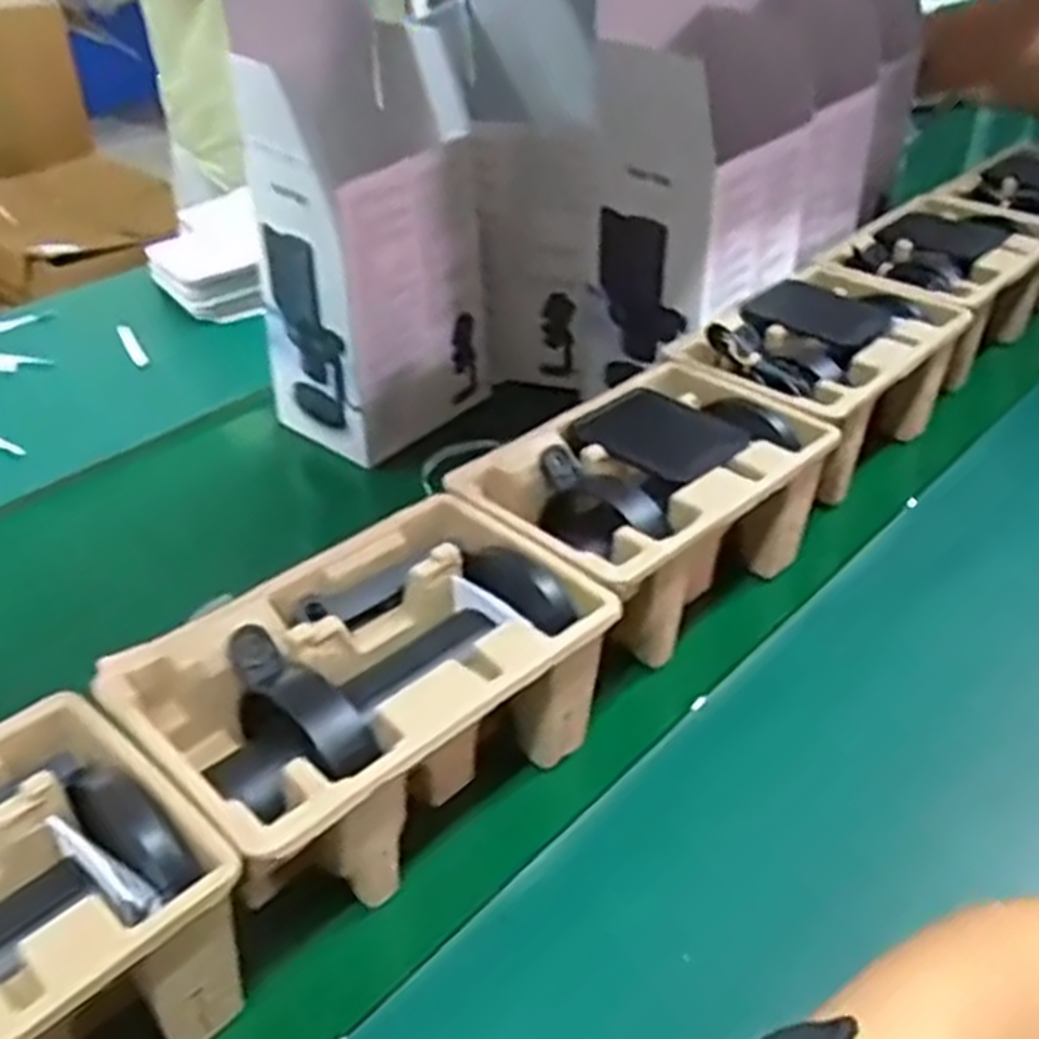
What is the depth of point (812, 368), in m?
0.783
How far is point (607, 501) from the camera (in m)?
0.641
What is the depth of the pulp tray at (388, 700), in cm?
55.4
